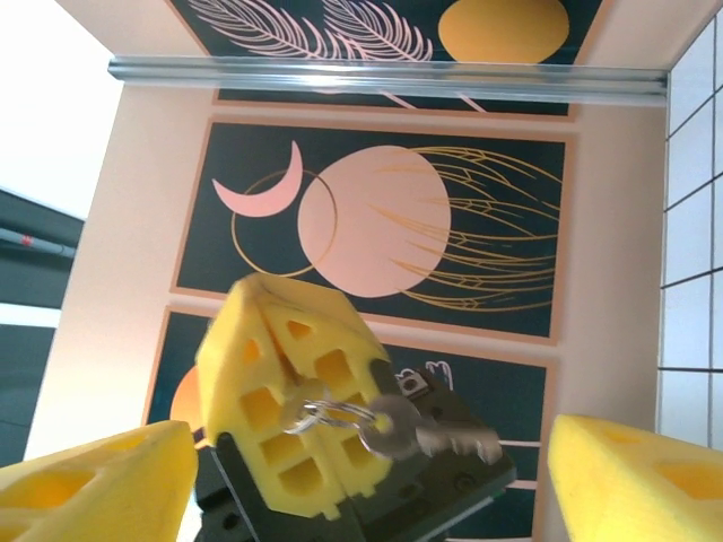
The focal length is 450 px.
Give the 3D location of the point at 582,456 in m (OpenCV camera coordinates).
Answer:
(0.039, 0.032, 0.077)

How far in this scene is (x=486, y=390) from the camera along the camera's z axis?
2.123 feet

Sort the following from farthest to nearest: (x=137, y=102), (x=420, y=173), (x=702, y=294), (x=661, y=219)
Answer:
(x=137, y=102) > (x=420, y=173) > (x=661, y=219) > (x=702, y=294)

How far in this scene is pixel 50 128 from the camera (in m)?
1.357

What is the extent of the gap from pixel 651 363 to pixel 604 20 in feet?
1.523

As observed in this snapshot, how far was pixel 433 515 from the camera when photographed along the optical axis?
13.0 cm

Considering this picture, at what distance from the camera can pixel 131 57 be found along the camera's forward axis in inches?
32.45

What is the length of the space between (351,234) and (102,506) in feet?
2.219

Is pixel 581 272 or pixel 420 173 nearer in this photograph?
pixel 581 272

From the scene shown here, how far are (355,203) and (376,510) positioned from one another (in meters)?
0.639

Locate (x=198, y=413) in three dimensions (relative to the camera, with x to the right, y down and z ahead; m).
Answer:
(-0.263, 0.223, 0.717)

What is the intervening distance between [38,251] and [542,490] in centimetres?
251.7

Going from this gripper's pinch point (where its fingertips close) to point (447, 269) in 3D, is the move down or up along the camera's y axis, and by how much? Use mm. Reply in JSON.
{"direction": "up", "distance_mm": 44}

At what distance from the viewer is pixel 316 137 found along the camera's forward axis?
30.33 inches

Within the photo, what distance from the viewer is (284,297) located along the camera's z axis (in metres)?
0.112

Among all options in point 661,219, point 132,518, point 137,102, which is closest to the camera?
point 132,518

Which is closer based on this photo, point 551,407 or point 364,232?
point 551,407

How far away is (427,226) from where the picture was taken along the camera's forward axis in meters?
0.710

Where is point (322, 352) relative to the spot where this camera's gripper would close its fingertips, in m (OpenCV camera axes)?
(-0.012, -0.015, 0.020)

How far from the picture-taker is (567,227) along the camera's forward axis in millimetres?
669

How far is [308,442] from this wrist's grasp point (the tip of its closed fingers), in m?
0.027

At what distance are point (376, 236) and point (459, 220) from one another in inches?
5.23

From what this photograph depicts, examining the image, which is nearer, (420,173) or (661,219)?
(661,219)

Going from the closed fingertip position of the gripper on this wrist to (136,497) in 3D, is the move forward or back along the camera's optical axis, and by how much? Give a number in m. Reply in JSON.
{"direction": "back", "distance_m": 0.024}

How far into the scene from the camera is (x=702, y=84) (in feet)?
1.688

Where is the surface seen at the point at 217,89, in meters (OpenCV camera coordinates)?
(-0.265, -0.343, 0.817)

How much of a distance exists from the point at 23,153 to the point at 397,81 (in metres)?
1.498
